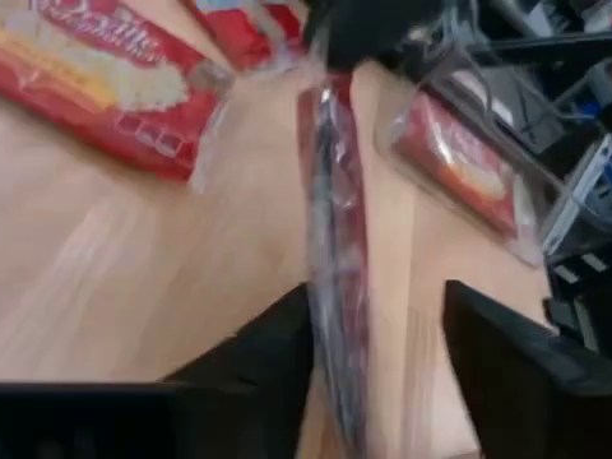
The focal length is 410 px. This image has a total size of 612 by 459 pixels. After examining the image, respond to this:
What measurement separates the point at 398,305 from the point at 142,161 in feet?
0.56

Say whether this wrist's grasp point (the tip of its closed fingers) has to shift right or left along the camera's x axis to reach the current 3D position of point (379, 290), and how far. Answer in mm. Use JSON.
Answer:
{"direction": "right", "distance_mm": 28}

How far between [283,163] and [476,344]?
8.31 inches

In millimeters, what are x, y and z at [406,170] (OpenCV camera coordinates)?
(87, -51, 351)

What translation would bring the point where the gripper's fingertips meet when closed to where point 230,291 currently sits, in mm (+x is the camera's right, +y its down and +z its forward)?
(-57, 11, 101)

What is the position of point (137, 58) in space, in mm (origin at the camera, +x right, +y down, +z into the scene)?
(-94, -96, 239)

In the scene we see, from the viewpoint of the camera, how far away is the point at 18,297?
0.16 metres

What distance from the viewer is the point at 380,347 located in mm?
240

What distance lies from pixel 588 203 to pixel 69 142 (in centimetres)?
47.1

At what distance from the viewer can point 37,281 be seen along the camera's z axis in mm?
168

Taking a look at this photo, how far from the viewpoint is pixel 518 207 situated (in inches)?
17.30

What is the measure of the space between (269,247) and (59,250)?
0.326 feet

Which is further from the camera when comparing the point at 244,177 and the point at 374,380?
the point at 244,177

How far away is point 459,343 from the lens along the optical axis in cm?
9.2

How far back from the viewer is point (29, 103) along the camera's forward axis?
0.644ft

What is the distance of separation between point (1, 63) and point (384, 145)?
0.832 feet

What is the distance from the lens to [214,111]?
24.6cm

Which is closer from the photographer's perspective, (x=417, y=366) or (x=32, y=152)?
(x=32, y=152)

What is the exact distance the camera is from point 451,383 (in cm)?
25.6

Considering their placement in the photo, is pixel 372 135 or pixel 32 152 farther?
pixel 372 135

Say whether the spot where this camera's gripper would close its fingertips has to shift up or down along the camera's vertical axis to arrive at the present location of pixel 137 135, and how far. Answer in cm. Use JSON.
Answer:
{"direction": "up", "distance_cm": 6.6}

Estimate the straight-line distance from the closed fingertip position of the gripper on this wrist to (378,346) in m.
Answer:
0.14

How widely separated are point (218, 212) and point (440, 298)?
0.553ft

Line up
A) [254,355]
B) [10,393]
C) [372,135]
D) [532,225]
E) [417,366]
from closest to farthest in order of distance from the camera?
1. [10,393]
2. [254,355]
3. [417,366]
4. [372,135]
5. [532,225]

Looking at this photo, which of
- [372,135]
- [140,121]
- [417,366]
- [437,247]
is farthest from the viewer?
[372,135]

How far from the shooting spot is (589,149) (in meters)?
0.44

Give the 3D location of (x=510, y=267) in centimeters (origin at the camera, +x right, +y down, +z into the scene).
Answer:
(19.2, 3.5, 37.0)
